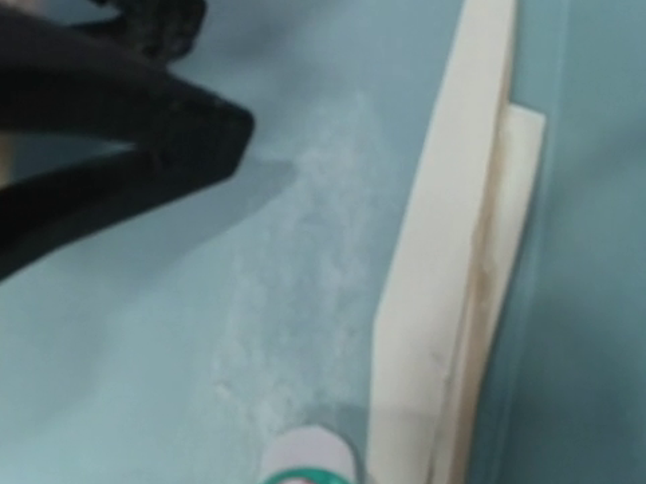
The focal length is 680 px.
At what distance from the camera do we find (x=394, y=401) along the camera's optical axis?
0.128m

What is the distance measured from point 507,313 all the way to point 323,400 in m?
0.039

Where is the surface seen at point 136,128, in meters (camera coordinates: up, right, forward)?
(0.016, -0.026, 0.093)

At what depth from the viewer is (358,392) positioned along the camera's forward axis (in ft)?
0.423

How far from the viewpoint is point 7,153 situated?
13.8cm

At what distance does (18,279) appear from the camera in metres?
0.136

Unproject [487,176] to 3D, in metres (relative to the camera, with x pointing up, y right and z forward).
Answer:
(0.012, 0.031, 0.127)

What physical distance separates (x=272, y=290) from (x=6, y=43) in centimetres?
7.1

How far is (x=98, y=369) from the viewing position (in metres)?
0.134

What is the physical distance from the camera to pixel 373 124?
5.07 inches

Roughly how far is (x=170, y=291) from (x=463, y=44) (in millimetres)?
74

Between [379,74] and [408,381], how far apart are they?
59 mm

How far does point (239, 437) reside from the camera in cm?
13.1

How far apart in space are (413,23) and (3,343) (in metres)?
0.108

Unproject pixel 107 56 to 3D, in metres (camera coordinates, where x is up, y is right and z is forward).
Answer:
(0.024, -0.028, 0.085)

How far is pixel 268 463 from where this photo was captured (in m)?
0.118

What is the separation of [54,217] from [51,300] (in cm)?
4.1

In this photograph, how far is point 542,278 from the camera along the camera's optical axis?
12.7cm
